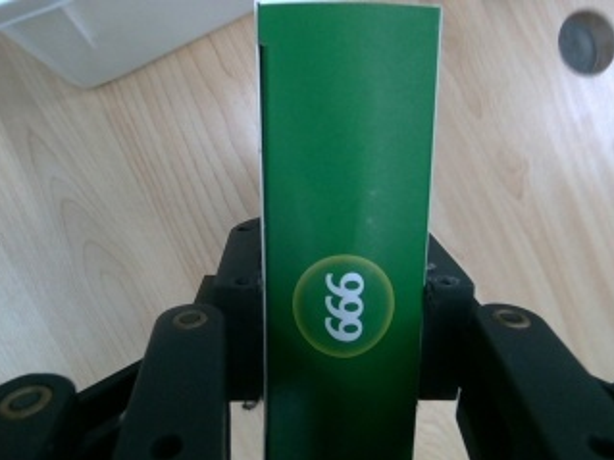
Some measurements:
**Question:** As seen in the photo, which lies farther from the camera: the spot at pixel <478, 260> or the spot at pixel <39, 283>?
**Answer:** Farther: the spot at pixel <478, 260>

**Question:** How far apart, point to point, are the bin near <91, 33> and the spot at pixel <466, 160>?
**Answer:** Close to 263 mm.

**Question:** When you look at this picture and think about how far things are from the camera, which would you say is nearer, the spot at pixel <505, 76> or the spot at pixel <251, 362>?
**Answer:** That would be the spot at pixel <251, 362>.

